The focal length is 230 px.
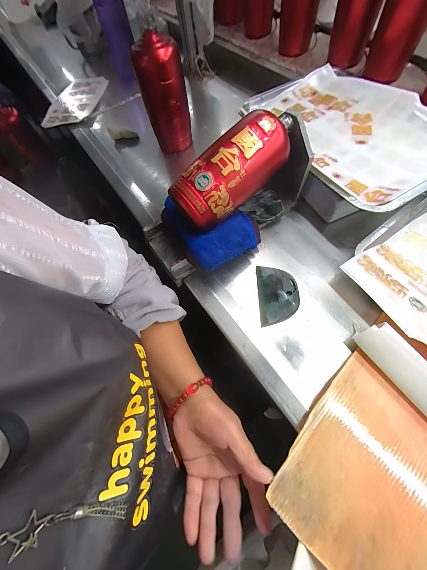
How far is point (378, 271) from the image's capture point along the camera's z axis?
1.012ft

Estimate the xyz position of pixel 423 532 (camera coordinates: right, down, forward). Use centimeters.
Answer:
(18.8, 22.2, 20.3)

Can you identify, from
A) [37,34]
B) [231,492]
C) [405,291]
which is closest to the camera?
[231,492]

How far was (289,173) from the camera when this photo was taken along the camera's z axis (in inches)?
13.91

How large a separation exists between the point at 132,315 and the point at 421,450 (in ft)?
1.128

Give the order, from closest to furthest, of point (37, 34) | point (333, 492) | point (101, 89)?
point (333, 492)
point (101, 89)
point (37, 34)

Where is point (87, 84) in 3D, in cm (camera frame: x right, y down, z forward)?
(-37.8, -60.3, 68.0)

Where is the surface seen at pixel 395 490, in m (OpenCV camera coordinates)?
(0.175, 0.197, 0.216)

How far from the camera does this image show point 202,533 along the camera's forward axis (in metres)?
0.221

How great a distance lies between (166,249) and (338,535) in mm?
373

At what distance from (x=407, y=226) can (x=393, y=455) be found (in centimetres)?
31.4

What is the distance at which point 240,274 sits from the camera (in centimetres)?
35.5

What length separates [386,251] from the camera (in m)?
0.336

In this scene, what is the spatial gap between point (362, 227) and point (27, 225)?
0.434 m

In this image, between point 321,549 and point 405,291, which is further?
point 405,291

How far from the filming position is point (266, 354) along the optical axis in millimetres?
304

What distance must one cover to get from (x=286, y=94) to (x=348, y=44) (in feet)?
0.760

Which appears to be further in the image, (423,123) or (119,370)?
(423,123)

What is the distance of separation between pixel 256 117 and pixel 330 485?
41.5 centimetres

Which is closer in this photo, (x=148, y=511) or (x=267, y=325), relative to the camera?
(x=148, y=511)

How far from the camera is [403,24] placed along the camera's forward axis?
426mm

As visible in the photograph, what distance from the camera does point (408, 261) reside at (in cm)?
33.0

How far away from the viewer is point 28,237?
17.0 cm
